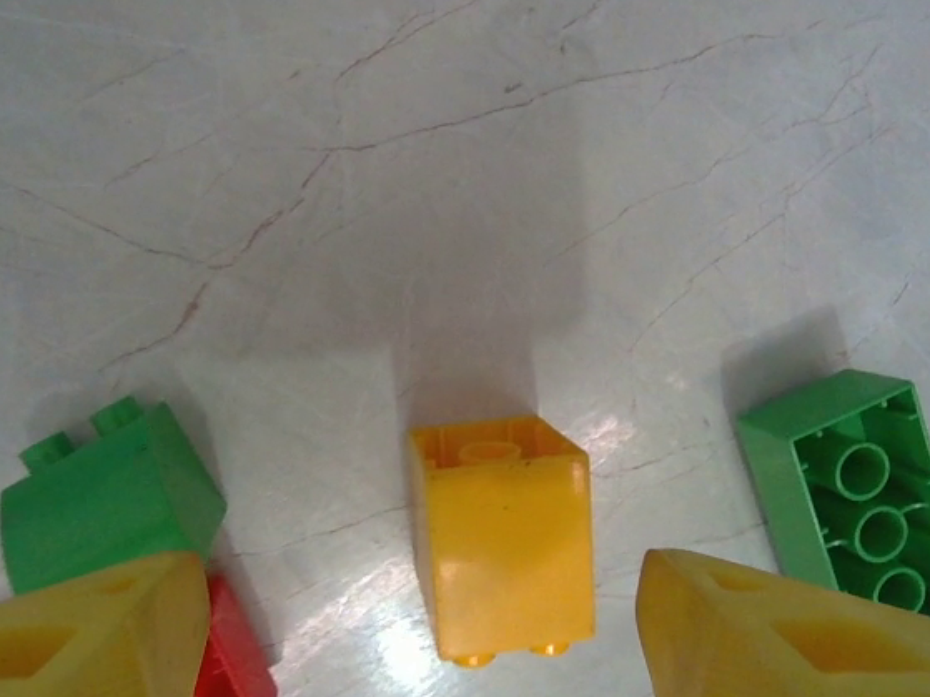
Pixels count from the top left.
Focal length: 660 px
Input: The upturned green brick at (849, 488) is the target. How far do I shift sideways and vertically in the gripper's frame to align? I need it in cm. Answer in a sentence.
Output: The gripper should go 9.7 centimeters to the right and 2.2 centimeters down.
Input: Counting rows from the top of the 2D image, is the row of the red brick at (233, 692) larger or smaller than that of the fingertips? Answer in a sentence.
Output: The row number is larger for the red brick at (233, 692).
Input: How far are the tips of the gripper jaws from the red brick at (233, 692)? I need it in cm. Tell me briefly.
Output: It measures 6.4 centimeters.
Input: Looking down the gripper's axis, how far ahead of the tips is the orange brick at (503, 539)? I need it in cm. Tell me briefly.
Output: Roughly 2.6 centimeters ahead of the tips.
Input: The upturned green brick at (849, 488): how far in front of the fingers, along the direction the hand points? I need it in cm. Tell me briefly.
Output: 4.8 centimeters along the approach axis.
